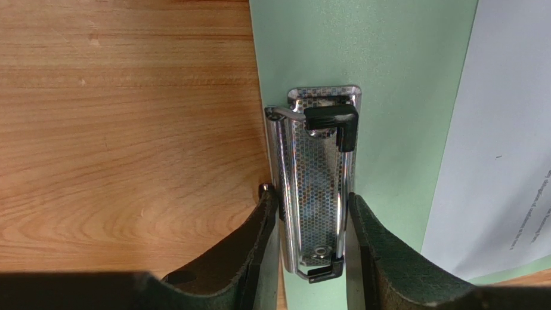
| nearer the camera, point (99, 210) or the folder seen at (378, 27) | The folder seen at (378, 27). |
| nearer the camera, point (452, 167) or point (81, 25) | Point (81, 25). |
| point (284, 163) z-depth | 12.9 cm. |
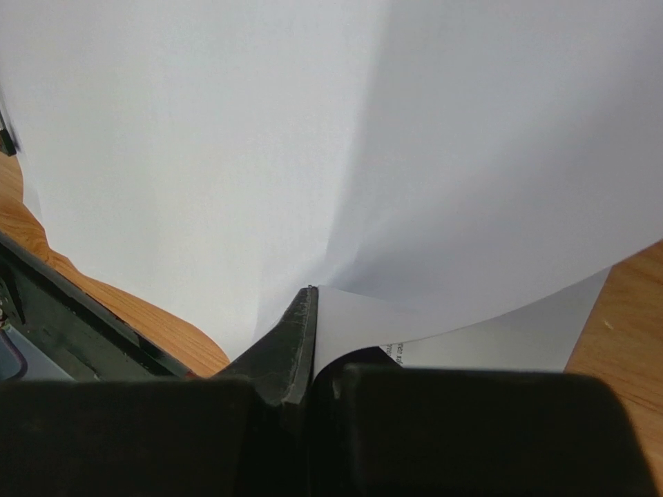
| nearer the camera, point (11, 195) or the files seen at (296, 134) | The files seen at (296, 134). |
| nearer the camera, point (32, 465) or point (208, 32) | Point (32, 465). |
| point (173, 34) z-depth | 15.7 cm. |
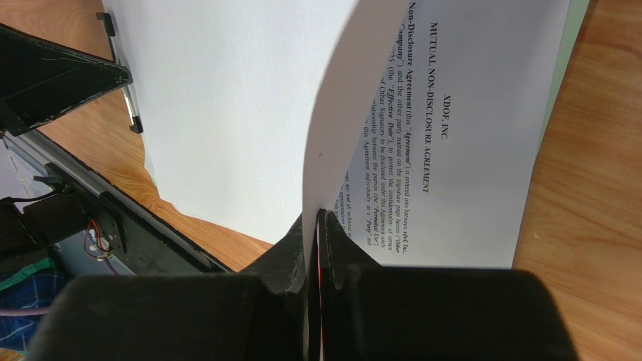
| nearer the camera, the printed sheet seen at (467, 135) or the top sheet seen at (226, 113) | The printed sheet. |
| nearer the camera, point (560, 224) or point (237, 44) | Point (560, 224). |
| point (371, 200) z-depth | 18.3 cm. |
